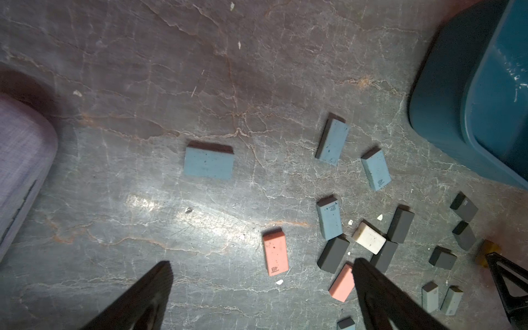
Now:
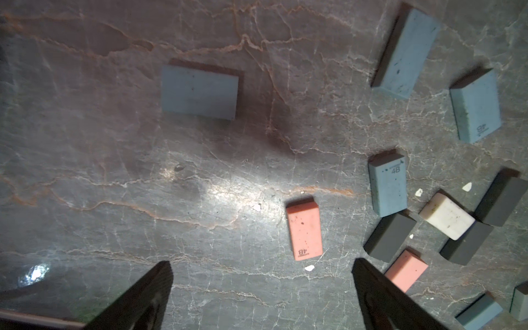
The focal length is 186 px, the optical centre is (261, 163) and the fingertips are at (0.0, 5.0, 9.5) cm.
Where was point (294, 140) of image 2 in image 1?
[268, 190]
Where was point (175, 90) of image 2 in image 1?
[193, 162]
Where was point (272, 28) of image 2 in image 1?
[255, 124]
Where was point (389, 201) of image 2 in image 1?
[330, 229]
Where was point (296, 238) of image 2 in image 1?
[270, 259]
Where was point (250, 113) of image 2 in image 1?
[240, 173]
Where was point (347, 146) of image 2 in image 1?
[302, 193]
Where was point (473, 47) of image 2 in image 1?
[370, 135]
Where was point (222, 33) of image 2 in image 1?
[224, 127]
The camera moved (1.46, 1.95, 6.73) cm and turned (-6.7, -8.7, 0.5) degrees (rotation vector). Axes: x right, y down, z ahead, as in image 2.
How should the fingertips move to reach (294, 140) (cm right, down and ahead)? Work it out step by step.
Match in image 1: (268, 190)
Lens distortion: small, but non-square pixels can throw off triangulation
Depth ≈ 13.6 cm
Right of the camera = (x − centre x) × depth / focal length = (294 − 261) × 13.6 / 186 = 2.4 cm
Down from the camera = (y − centre y) × depth / focal length = (140 − 163) × 13.6 / 186 = -1.7 cm
From the fingertips = (right, down, depth) − fingertips = (2.4, -1.7, 13.6) − (0.0, 5.0, 9.5) = (2.4, -6.7, 4.1) cm
Between the fingers? no
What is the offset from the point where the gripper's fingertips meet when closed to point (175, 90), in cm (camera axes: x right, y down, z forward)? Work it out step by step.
Match in image 1: (193, 162)
Lens distortion: small, but non-square pixels can throw off triangulation
Depth ≈ 10.9 cm
Right of the camera ≈ -5.1 cm
Down from the camera ≈ -4.0 cm
From the fingertips = (right, down, depth) − fingertips = (-5.1, -4.0, 10.9) − (0.0, 5.0, 9.5) = (-5.1, -9.0, 1.4) cm
Between the fingers? no
